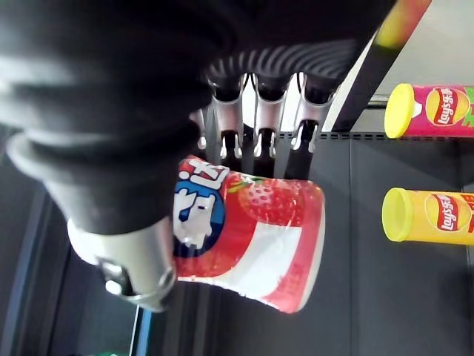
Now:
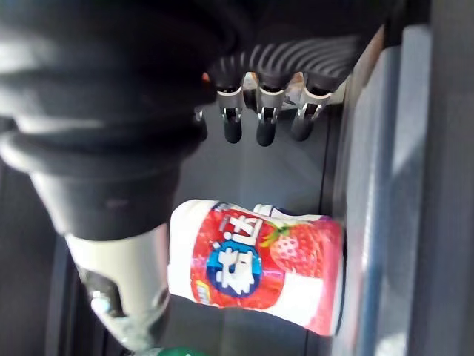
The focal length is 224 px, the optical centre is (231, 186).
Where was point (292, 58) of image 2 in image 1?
on the gripper
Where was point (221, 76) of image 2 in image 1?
on the gripper
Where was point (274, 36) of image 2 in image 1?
on the gripper
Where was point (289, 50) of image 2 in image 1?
on the gripper
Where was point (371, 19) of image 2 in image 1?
on the gripper
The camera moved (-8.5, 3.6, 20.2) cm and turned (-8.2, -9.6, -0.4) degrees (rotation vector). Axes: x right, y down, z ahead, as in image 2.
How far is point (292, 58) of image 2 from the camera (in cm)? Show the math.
Match in image 1: it moves with the camera, so can't triangulate
Depth by eye ≈ 7.6 cm
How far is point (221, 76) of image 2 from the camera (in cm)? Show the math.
Match in image 1: it moves with the camera, so can't triangulate
Depth by eye ≈ 10.3 cm
